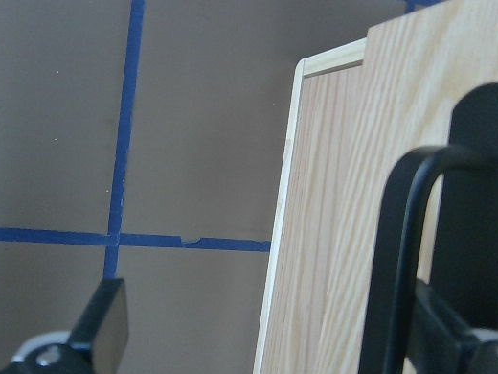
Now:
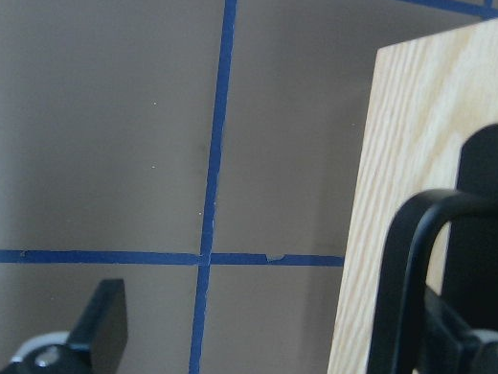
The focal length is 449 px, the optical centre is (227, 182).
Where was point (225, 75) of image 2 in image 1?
[135, 46]
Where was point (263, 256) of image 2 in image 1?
[177, 238]
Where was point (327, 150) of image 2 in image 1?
[245, 129]
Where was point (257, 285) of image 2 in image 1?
[170, 269]
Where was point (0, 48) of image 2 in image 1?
out of view
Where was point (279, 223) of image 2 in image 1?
[194, 205]
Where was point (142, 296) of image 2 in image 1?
[43, 278]
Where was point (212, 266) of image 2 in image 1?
[120, 247]
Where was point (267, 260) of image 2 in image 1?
[181, 243]
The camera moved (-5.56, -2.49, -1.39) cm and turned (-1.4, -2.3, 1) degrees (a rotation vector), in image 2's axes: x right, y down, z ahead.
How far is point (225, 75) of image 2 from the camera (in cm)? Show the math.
Match in image 1: (135, 46)
Lens distortion: small
With the camera's turn undone = (135, 46) rotated by (1.4, 2.3, -1) degrees = (151, 36)
Disparity in x = 151 - 225 = -74 px
Pixels from centre = 151 - 227 = -76 px
Depth = (focal length · move right - pixels from centre · move ahead) / disparity = (449 · (-5.56) - (-76) · (-1.39)) / (-74) = (-2496.44 - 105.64) / (-74) = -2602.08 / (-74) = 35.2 cm
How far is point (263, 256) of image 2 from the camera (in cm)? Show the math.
Match in image 1: (177, 238)
Lens distortion: small
With the camera's turn undone = (177, 238) rotated by (1.4, 2.3, -1) degrees = (196, 227)
Disparity in x = 196 - 263 = -67 px
Pixels from centre = 196 - 227 = -31 px
Depth = (focal length · move right - pixels from centre · move ahead) / disparity = (449 · (-5.56) - (-31) · (-1.39)) / (-67) = (-2496.44 - 43.09) / (-67) = -2539.53 / (-67) = 37.9 cm
